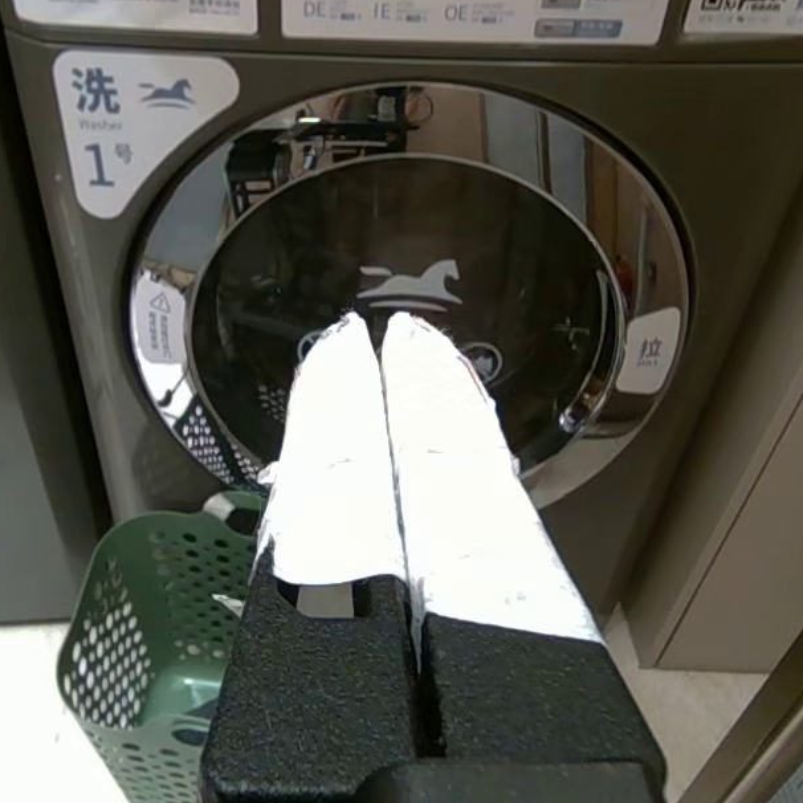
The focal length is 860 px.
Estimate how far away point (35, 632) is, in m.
1.25
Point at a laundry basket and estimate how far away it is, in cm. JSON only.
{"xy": [141, 661], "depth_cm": 110.9}
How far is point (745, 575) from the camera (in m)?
1.05
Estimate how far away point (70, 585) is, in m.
1.18
